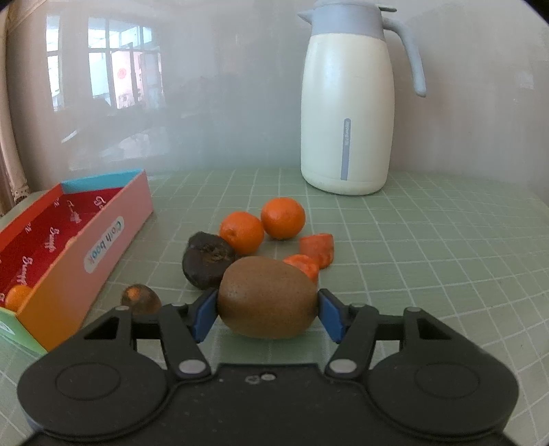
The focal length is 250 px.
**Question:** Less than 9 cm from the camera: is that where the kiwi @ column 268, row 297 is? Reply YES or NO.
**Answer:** NO

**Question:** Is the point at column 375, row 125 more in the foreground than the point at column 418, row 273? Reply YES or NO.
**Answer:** NO

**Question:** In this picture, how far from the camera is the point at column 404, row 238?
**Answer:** About 24.3 cm

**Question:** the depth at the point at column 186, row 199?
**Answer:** About 33.5 cm

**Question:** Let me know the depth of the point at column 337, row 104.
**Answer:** About 26.5 cm

